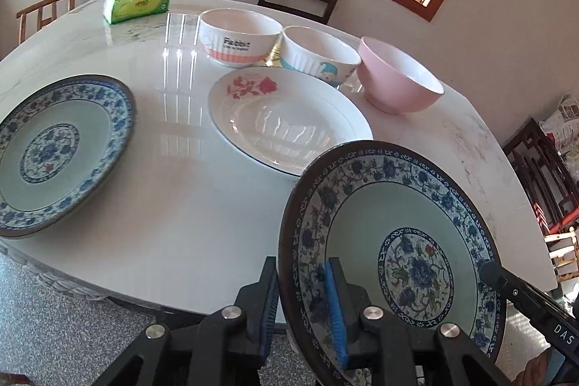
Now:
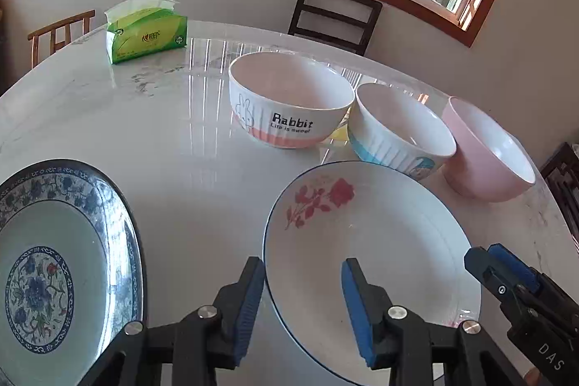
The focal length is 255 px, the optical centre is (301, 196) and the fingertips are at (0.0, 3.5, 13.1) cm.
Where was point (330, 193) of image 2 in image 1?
[259, 85]
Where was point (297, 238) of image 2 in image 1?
[235, 105]
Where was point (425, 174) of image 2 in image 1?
[333, 79]
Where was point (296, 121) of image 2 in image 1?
[239, 42]
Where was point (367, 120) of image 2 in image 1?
[287, 42]
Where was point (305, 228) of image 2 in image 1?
[240, 100]
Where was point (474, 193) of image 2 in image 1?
[385, 102]
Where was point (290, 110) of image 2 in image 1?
[235, 35]
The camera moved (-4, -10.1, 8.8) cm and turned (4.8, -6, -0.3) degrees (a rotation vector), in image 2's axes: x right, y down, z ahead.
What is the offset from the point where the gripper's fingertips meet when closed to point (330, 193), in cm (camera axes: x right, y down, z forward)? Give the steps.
Match in image 1: (259, 85)
Lens distortion: too large to triangulate
Estimated depth ≈ 19.1 cm
Right of the camera = (x − centre x) × depth / focal length = (330 − 301) × 19.1 / 255 = 2.2 cm
Down from the camera = (y − centre y) × depth / focal length = (193 − 196) × 19.1 / 255 = -0.2 cm
Offset = (right, down, depth) − fingertips = (2.2, -0.2, 19.1) − (0.0, 3.5, 13.1) = (2.2, -3.7, 6.0) cm
Between the fingers? no
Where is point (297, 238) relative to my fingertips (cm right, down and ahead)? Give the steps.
Match in image 1: (235, 105)
Lens distortion: too large to triangulate
Estimated depth ≈ 16.6 cm
Right of the camera = (x − centre x) × depth / focal length = (297 − 301) × 16.6 / 255 = -0.3 cm
Down from the camera = (y − centre y) × depth / focal length = (238 − 196) × 16.6 / 255 = 2.7 cm
Offset = (right, down, depth) − fingertips = (-0.3, 2.7, 16.6) − (0.0, 3.5, 13.1) = (-0.3, -0.8, 3.5) cm
Between the fingers? no
